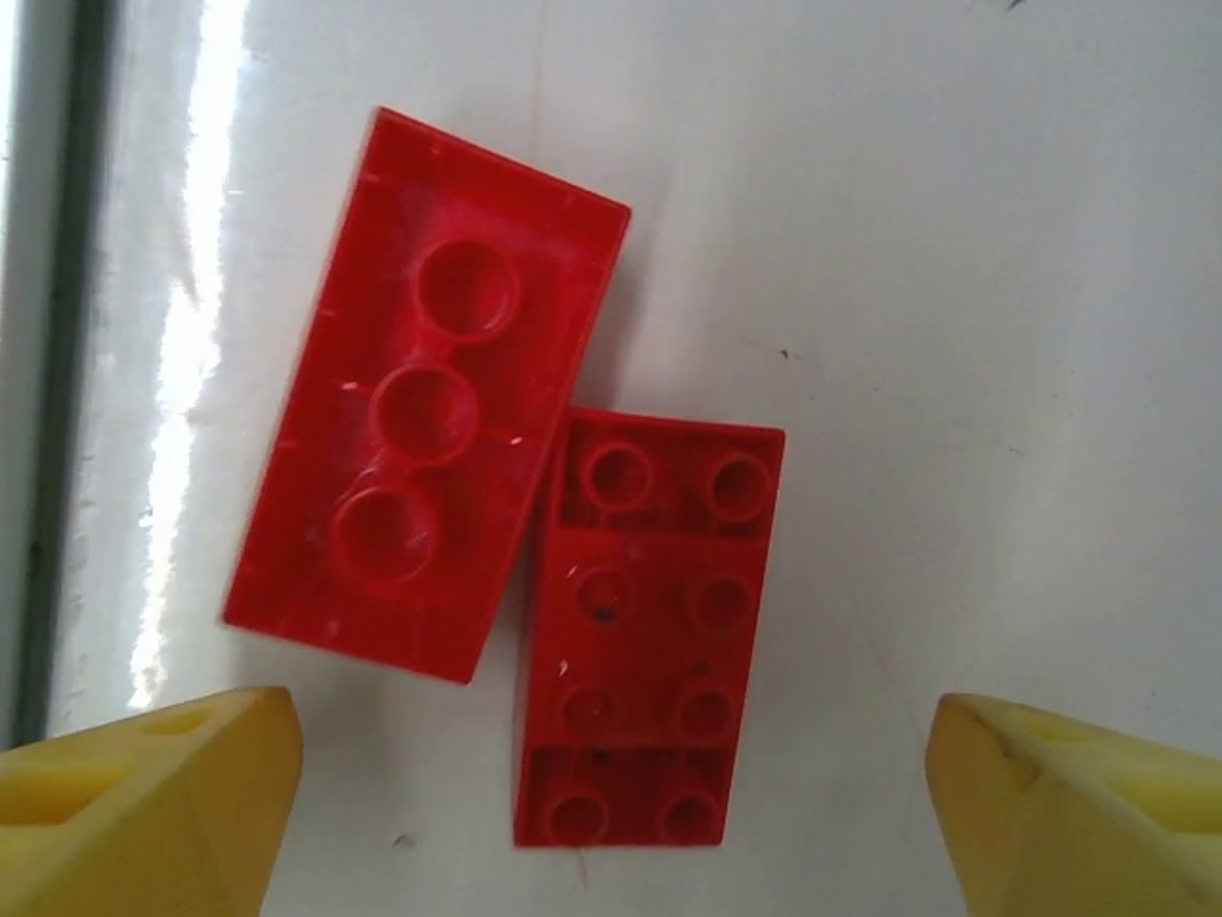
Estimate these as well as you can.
the glossy red brick seen at [472, 262] width across ... 3.1 cm
the glossy red brick seen at [472, 262] estimated length ... 6.3 cm
